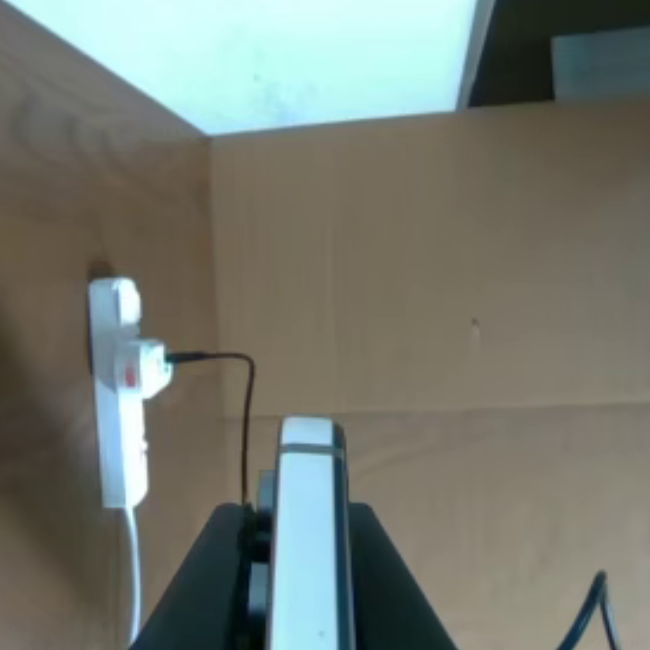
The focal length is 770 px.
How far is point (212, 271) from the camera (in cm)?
111.4
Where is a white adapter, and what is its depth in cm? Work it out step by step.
Location: (131, 368)
Opposite edges: (125, 279), (141, 499)
Size in pixels = √((141 - 125)² + (499 - 279)²) = 221 px
Real size ≈ 20.7 cm
Distance from the camera = focal length × real size / size in pixels = 770 × 20.7 / 221 = 72.1 cm
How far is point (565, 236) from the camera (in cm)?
102.2
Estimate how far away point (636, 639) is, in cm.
99.0
